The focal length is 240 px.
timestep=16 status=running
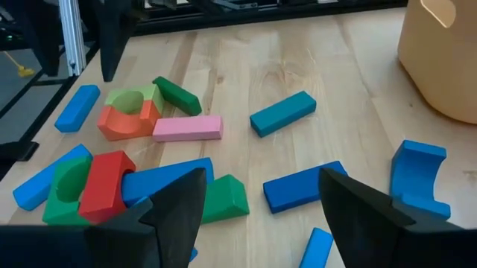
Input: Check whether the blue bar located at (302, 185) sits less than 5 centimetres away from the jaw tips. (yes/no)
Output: no
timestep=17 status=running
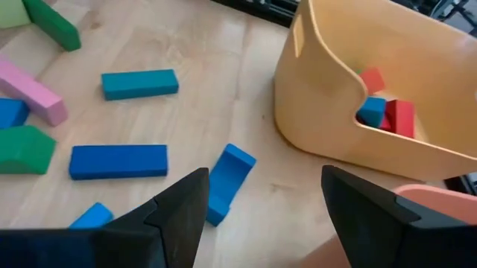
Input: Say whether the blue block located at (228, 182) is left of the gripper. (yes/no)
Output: yes
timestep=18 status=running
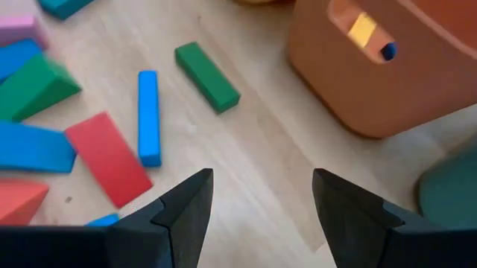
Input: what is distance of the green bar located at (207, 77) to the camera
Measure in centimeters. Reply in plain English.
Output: The green bar located at (207, 77) sits about 21.9 centimetres away.
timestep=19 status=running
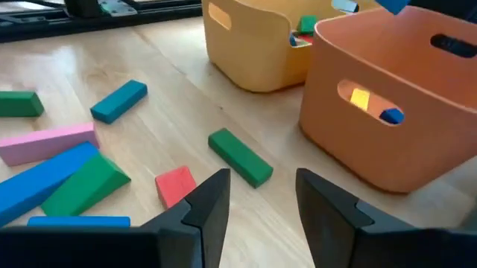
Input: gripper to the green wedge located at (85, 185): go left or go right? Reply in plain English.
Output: From what I can see, left.
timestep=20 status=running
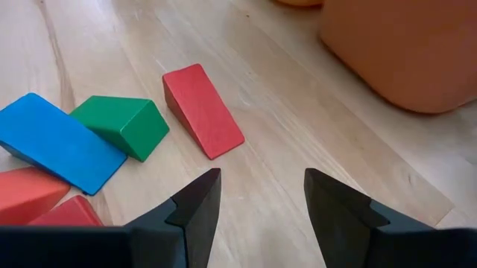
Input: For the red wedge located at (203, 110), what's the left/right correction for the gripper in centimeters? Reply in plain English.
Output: 3.6 centimetres to the left, more or less.
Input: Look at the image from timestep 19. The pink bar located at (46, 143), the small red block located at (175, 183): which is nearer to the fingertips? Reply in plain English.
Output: The answer is the small red block.
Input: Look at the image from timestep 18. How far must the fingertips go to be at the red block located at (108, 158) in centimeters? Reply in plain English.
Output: roughly 11.8 centimetres
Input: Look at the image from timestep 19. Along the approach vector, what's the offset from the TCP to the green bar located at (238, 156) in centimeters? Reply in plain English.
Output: 12.6 centimetres in the pointing direction.
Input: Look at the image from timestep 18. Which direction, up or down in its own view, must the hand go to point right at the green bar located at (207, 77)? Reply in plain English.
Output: Up, in the camera frame.
